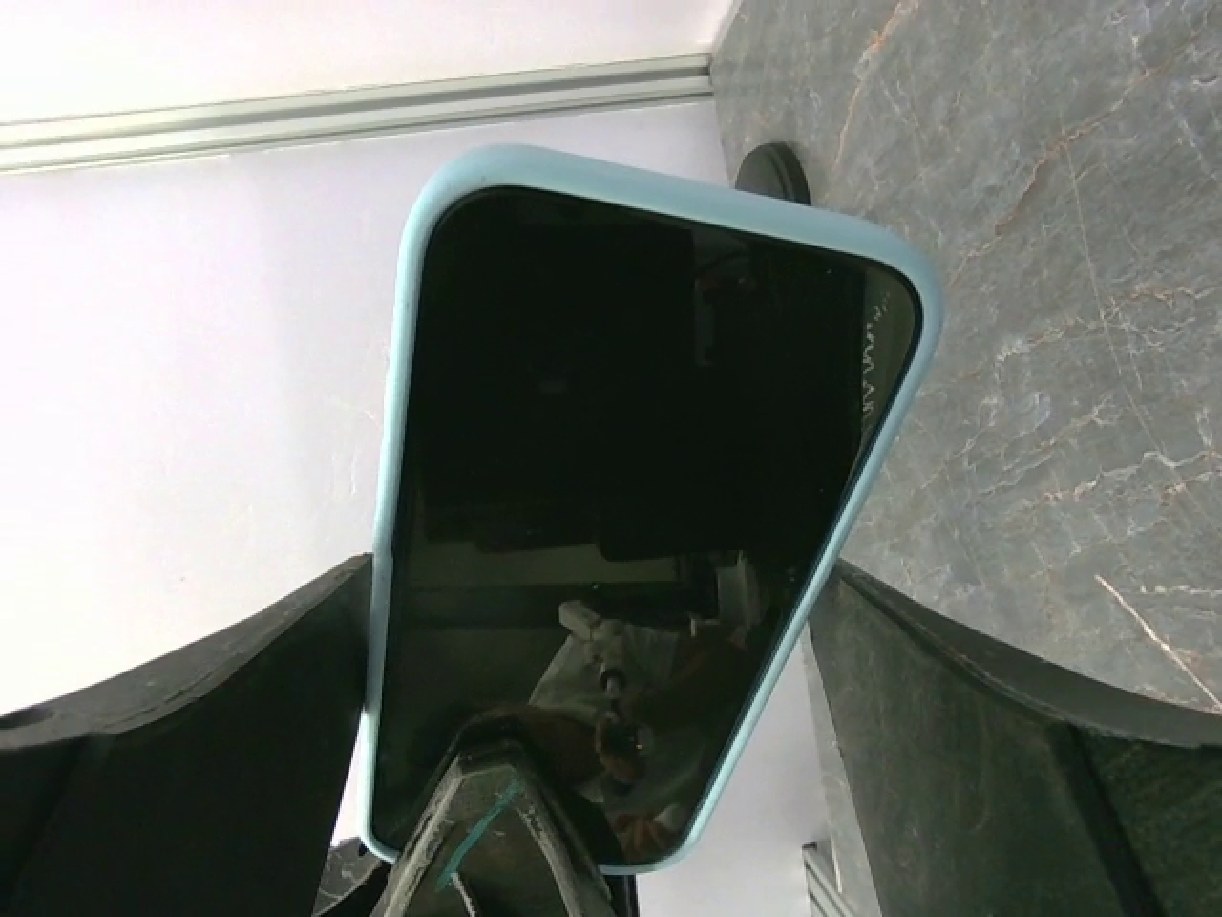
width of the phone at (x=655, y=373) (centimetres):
7.4
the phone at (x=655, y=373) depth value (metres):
0.106
